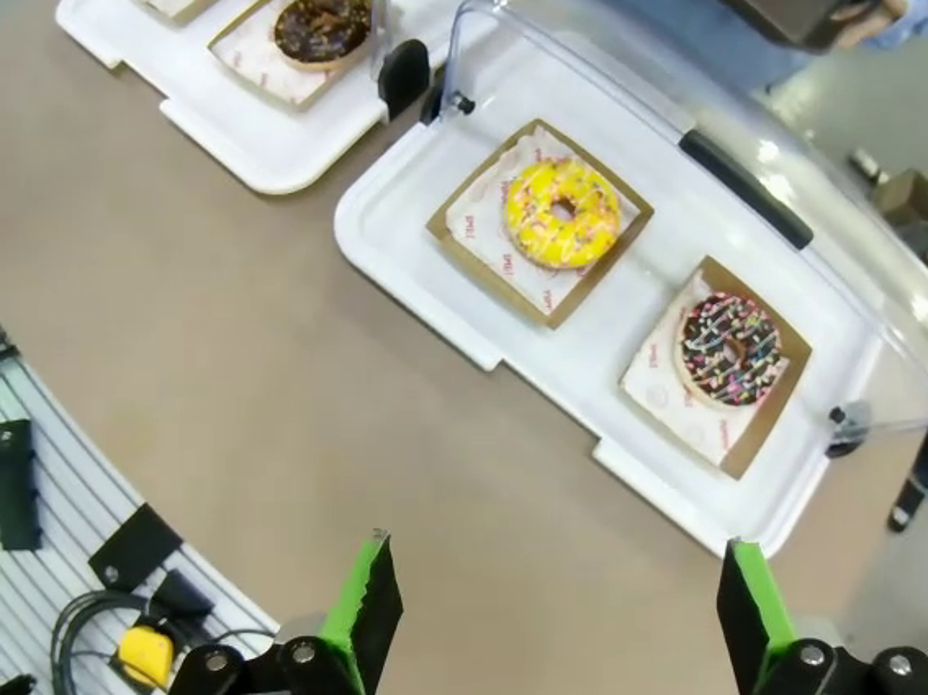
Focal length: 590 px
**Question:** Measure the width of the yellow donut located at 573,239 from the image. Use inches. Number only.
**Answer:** 3.6

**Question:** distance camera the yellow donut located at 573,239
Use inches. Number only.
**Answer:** 17.6

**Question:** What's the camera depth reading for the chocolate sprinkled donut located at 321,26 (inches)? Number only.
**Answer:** 17.7

